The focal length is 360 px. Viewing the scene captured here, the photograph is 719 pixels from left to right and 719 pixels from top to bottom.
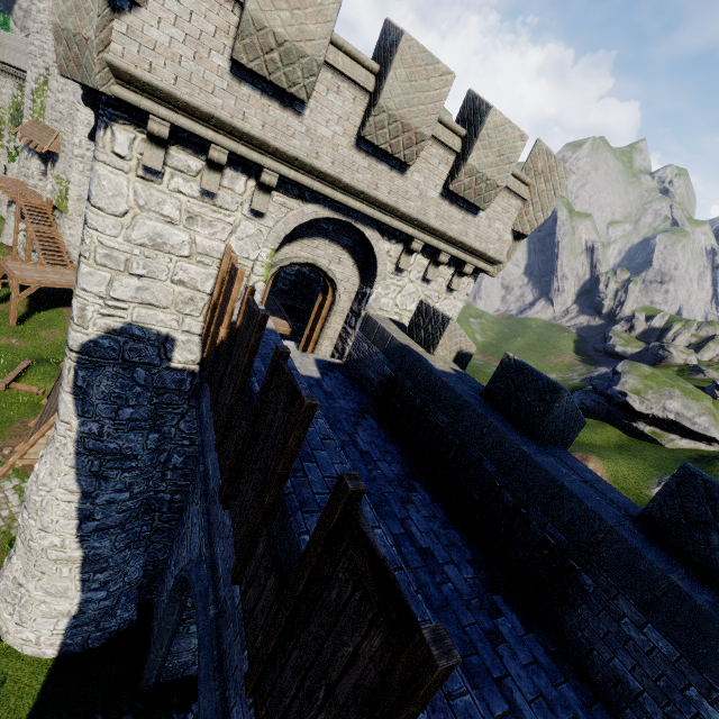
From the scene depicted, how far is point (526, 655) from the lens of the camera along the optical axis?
167 inches

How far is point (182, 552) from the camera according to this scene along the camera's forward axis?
9.55 m

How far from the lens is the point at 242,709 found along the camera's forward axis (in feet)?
11.7

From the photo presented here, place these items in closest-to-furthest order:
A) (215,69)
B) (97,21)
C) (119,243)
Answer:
(97,21) < (215,69) < (119,243)

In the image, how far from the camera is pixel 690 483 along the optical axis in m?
4.27

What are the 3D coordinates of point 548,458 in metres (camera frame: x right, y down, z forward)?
(2.86, 1.50, 5.43)

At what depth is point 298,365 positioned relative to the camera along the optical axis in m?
9.16

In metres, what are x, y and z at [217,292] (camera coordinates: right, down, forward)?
(-3.15, -1.48, 7.96)

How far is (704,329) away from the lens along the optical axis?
2520 inches

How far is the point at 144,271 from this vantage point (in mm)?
7492

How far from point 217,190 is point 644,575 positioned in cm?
891

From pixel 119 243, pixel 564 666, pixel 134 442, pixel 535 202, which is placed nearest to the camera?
pixel 564 666

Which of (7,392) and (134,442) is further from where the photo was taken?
(7,392)

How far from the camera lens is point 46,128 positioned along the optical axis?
25.8m

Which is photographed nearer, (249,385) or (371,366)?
(249,385)

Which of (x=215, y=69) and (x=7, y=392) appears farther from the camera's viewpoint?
(x=7, y=392)

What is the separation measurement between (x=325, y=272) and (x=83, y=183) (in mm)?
25944

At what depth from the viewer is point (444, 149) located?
835 cm

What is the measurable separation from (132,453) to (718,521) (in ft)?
35.7

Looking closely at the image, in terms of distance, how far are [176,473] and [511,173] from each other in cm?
1222

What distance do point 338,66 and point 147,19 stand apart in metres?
3.11

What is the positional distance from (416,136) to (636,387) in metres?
43.6

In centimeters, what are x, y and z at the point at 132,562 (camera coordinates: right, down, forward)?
(-666, 594, 1052)
